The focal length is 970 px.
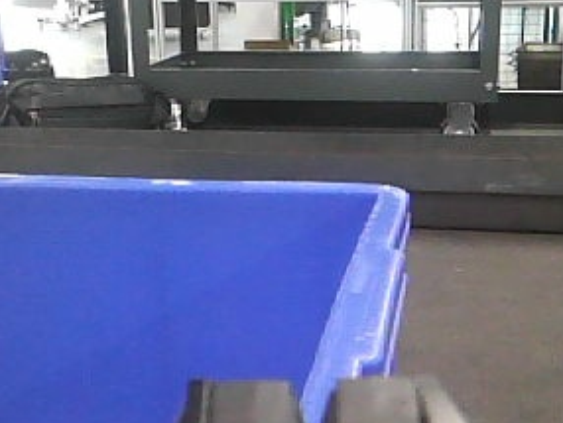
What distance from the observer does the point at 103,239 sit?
1.970ft

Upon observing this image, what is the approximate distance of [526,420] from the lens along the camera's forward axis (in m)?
0.66

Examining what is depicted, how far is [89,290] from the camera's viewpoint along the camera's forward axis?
0.61 meters

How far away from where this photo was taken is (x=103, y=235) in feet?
1.97

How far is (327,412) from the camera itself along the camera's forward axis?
0.11 m

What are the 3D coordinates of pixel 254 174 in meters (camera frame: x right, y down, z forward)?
(-0.030, -0.042, 1.082)

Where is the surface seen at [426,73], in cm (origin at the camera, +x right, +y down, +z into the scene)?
(27.1, -26.0, 183.0)

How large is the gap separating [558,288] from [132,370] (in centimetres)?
43.7

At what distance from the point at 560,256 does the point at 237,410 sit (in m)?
0.91

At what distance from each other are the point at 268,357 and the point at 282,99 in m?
1.47

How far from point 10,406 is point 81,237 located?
127 millimetres

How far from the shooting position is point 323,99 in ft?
6.21

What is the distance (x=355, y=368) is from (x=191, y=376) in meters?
0.29

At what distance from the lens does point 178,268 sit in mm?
598

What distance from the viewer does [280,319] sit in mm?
594

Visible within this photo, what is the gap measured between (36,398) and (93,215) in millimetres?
130

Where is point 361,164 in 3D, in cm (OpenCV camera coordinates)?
(8.6, -5.2, 106.5)

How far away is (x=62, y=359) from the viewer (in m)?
0.63
